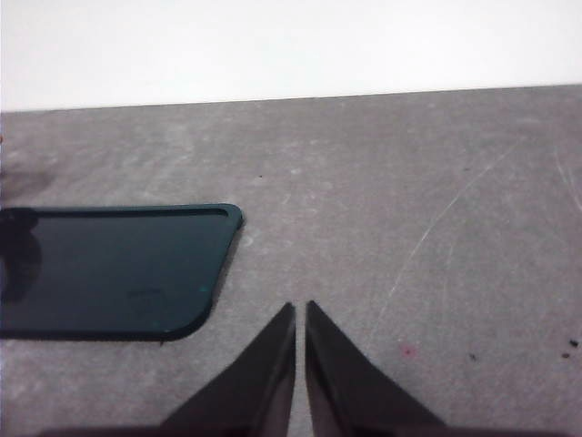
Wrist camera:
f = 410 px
Q: Distance to the spot at pixel <376, 40> exceeds distance to the spot at pixel <186, 424> by how much?
A: Approximately 57.1 centimeters
Q: Distance to the spot at pixel <340, 170> exceeds distance to the spot at pixel <366, 269> by how much?
A: Approximately 14.3 centimeters
Q: Distance to the spot at pixel <257, 55> exceeds distance to the spot at pixel <4, 273> by how much?
A: Approximately 32.2 centimeters
Q: what depth is the spot at pixel <409, 297> at
A: Approximately 28.9 centimeters
Q: Work out how far the spot at pixel <340, 170> is from the spot at pixel <366, 269>.
A: Approximately 17.0 centimeters
